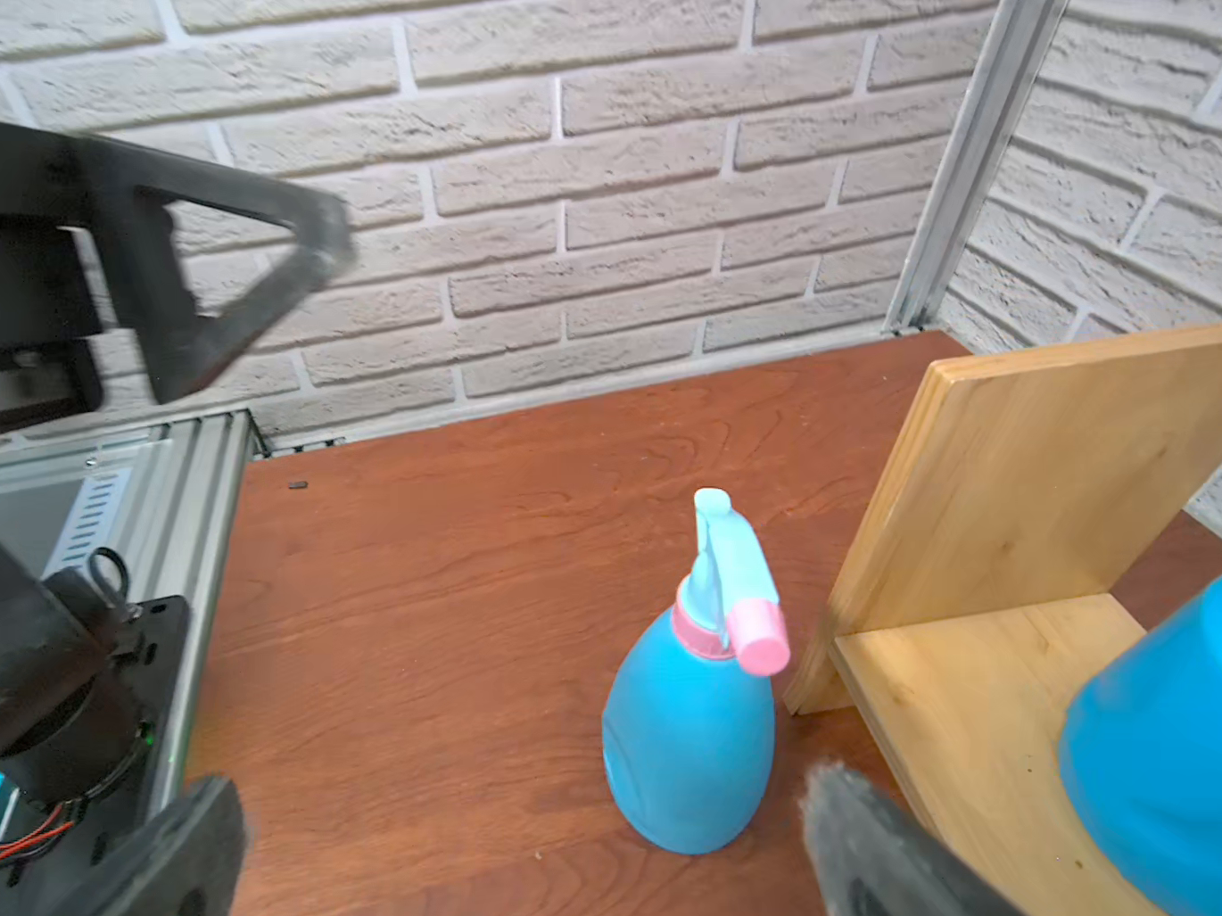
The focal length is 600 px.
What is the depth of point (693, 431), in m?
0.539
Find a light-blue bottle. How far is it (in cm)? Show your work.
Location: (689, 715)
Endpoints: (625, 660), (769, 682)
Size in the image = sqrt((769 - 625)^2 + (682 - 660)^2) = 146 px
Real size ≈ 6.1 cm
Distance from the camera = focal length * real size / size in the image = 600 * 6.1 / 146 = 25.1 cm
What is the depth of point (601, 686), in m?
0.374
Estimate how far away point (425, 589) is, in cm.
43.2
